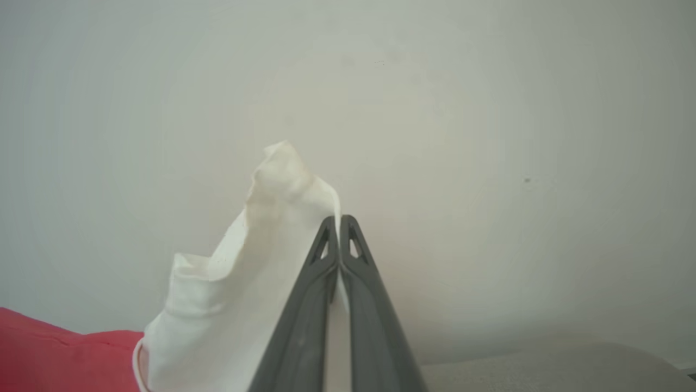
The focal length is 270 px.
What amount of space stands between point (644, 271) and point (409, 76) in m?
0.474

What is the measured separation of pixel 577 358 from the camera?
0.336 meters

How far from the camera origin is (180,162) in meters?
0.418

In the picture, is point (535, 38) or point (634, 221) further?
point (634, 221)

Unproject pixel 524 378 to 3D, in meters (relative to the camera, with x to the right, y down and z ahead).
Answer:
(0.225, 0.208, 0.329)

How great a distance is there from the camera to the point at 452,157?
366 mm

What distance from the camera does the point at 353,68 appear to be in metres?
0.331

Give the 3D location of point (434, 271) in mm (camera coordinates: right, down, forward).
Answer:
(142, 92, 436)

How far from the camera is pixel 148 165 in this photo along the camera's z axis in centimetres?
42.2

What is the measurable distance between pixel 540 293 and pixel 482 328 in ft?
0.363

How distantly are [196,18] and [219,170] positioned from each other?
199 millimetres

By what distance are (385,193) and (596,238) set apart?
12.73 inches

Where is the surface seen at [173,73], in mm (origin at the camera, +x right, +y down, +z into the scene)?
(-240, -193, 357)

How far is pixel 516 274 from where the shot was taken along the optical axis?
42.2cm

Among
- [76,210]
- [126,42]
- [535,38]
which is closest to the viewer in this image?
[535,38]

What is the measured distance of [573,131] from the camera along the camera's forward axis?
33.6cm

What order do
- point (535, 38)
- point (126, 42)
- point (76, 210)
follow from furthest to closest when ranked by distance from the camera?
1. point (76, 210)
2. point (126, 42)
3. point (535, 38)

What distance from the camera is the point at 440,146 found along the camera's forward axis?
36.2cm

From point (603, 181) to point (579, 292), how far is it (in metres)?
0.185

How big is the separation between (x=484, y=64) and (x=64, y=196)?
2.197ft

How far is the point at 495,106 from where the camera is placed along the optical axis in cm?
33.5

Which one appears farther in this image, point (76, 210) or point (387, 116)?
point (76, 210)

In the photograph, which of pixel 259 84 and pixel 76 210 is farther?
pixel 76 210
